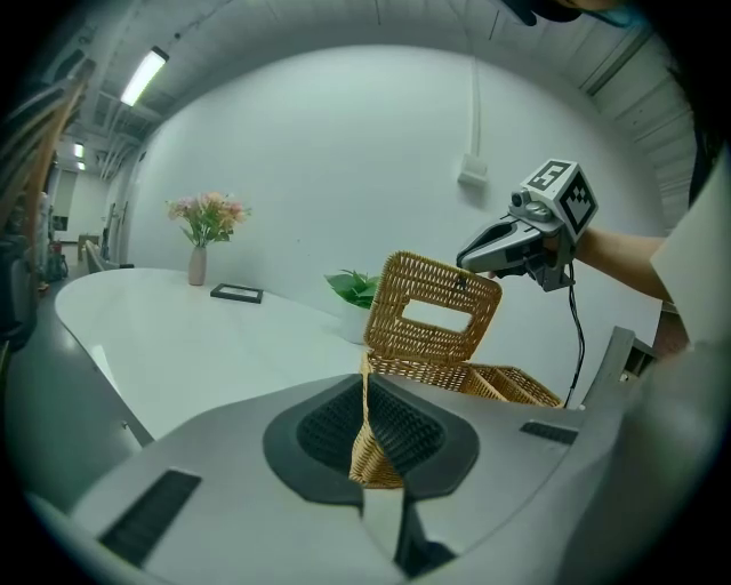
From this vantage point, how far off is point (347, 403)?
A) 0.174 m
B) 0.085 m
B
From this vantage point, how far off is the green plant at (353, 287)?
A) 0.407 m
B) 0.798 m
A
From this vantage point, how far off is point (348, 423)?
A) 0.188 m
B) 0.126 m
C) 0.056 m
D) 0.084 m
D
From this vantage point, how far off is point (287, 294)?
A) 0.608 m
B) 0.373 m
A
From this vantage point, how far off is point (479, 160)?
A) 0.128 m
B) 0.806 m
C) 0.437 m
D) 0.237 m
C
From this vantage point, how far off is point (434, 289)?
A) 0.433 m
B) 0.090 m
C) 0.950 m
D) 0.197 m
D
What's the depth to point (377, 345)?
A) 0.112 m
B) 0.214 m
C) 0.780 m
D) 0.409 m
B
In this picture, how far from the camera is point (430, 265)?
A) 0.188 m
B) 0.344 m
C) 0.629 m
A
